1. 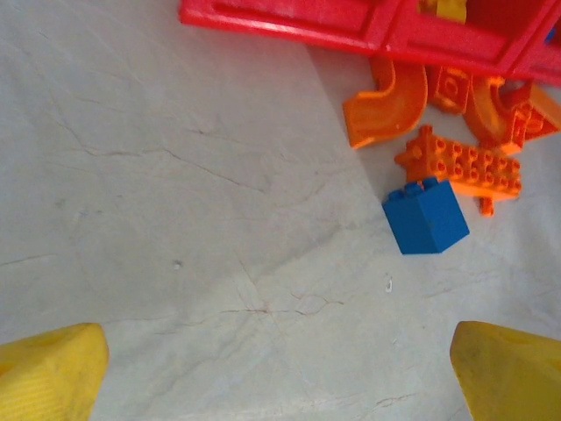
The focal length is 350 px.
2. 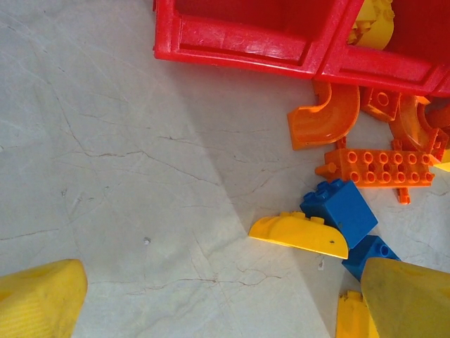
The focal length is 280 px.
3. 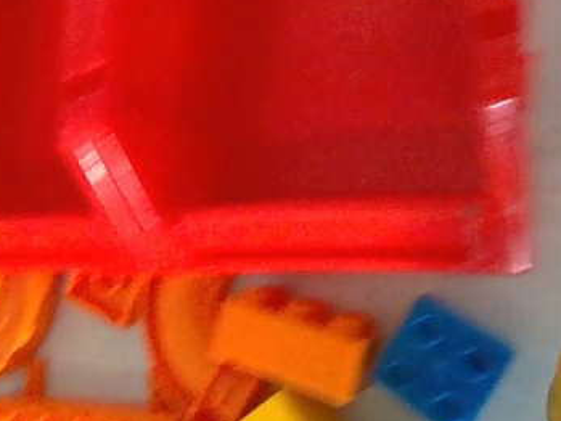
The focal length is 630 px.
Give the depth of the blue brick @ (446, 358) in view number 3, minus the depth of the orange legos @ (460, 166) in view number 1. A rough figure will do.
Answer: -46mm
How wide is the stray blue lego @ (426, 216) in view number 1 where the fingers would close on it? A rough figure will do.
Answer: 43mm
